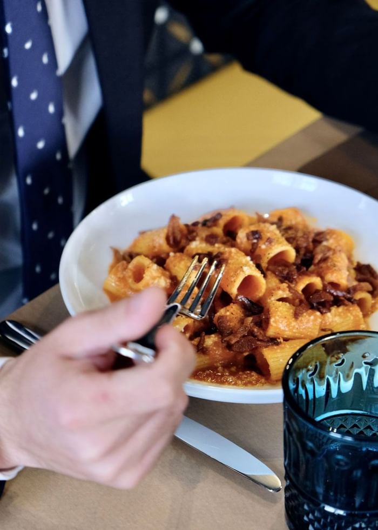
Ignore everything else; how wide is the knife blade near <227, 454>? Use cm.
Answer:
Maybe 1.6 centimetres.
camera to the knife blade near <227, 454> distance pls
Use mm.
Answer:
About 600 millimetres from the camera.
